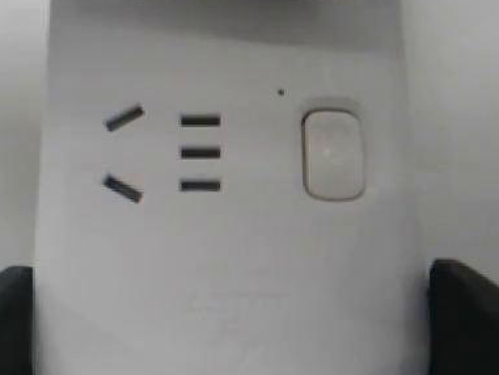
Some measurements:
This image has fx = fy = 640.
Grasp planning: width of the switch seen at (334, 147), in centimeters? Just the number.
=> 1.0
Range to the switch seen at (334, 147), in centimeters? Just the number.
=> 10.9
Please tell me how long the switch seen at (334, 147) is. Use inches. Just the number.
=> 0.6
